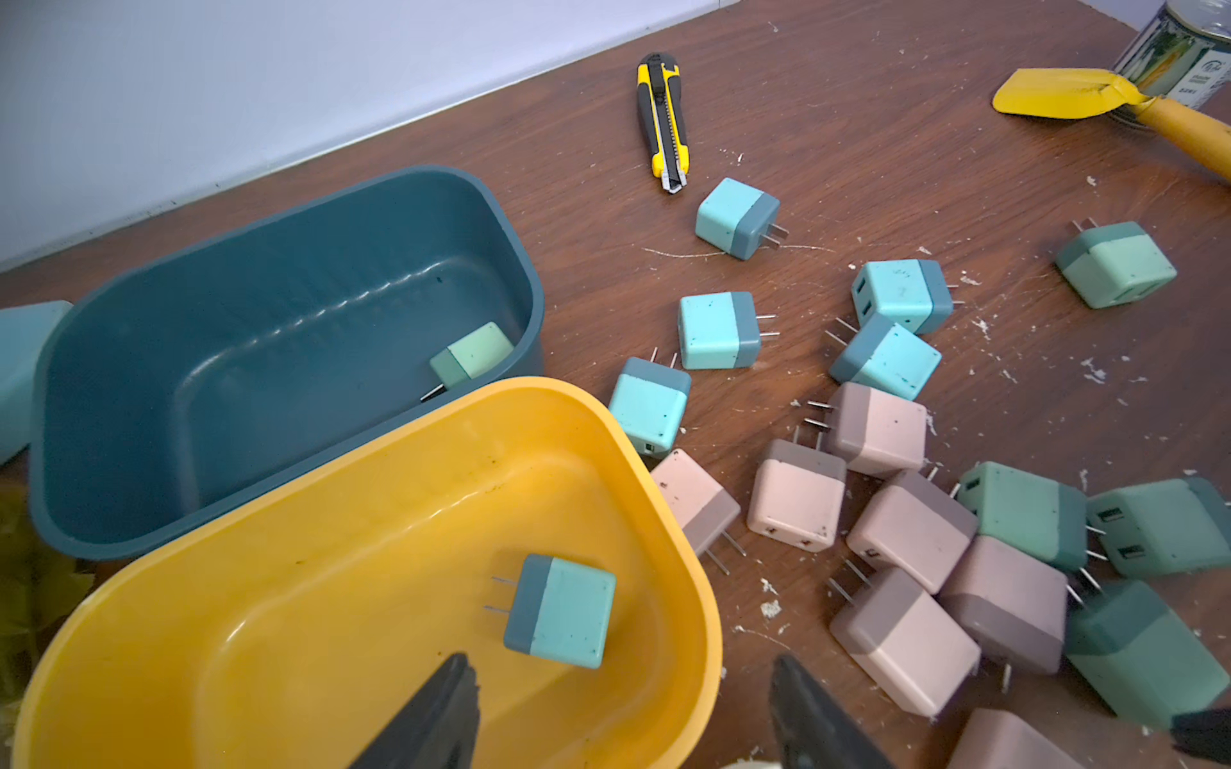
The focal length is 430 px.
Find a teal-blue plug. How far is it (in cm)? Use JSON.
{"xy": [563, 609], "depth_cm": 19.5}
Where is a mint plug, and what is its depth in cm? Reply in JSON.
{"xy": [471, 354], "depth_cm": 25.7}
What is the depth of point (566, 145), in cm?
38.2
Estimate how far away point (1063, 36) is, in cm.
43.0
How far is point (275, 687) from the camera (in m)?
0.210
